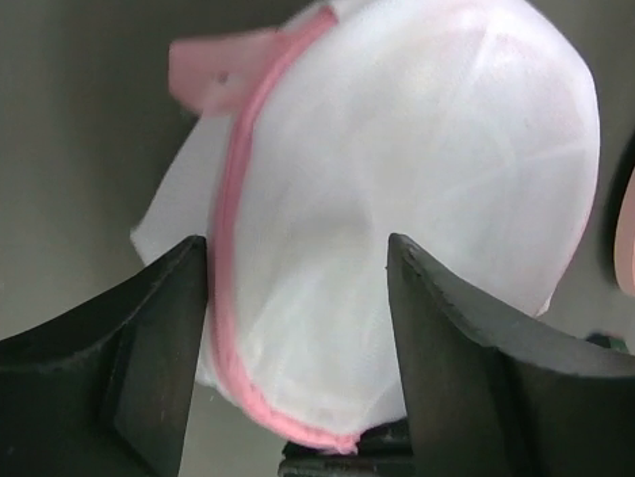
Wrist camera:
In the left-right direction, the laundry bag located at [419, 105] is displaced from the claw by 1.5 inches to the right.
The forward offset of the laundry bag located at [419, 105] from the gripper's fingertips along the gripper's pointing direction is 1.7 inches.
